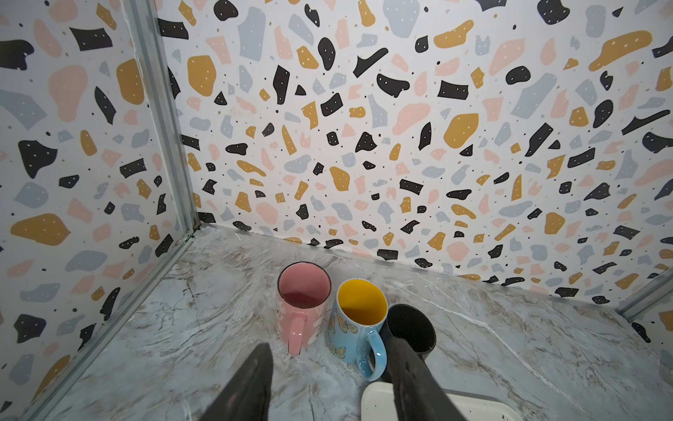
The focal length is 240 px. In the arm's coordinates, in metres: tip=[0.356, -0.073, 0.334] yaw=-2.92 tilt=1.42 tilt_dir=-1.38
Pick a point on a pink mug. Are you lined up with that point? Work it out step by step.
Pink mug: at (305, 284)
Spot straight below the gripper: below the picture
Gap right in the picture: about -0.002 m
Gap up in the picture: about 0.238 m
Picture right, in the arm's axes = (cos(yaw), sin(yaw)) = (cos(-2.92), sin(-2.92)) = (-0.976, -0.220)
Picture up, in the arm's axes = (-sin(yaw), cos(yaw)) = (0.220, -0.976)
Move = gap right * picture right + gap up * picture up = -0.002 * (-0.976, -0.220) + 0.238 * (0.220, -0.976) = (0.054, -0.232) m
New position = tip + move = (0.356, -0.073) + (0.054, -0.232) = (0.410, -0.305) m
Length of the move = sqrt(0.054^2 + (-0.232)^2) = 0.238 m
Lined up (within 0.02 m)? 0.238 >= 0.02, so no
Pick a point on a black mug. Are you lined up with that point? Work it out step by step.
Black mug: at (407, 325)
Spot straight below the gripper: below the picture
Gap right in the picture: about 0.186 m
Gap up in the picture: about 0.193 m
Picture right, in the arm's axes = (cos(yaw), sin(yaw)) = (cos(-2.92), sin(-2.92)) = (-0.976, -0.220)
Picture up, in the arm's axes = (-sin(yaw), cos(yaw)) = (0.220, -0.976)
Move = gap right * picture right + gap up * picture up = 0.186 * (-0.976, -0.220) + 0.193 * (0.220, -0.976) = (-0.139, -0.229) m
New position = tip + move = (0.356, -0.073) + (-0.139, -0.229) = (0.217, -0.302) m
Length of the move = sqrt((-0.139)^2 + (-0.229)^2) = 0.268 m
Lined up (within 0.02 m)? 0.268 >= 0.02, so no
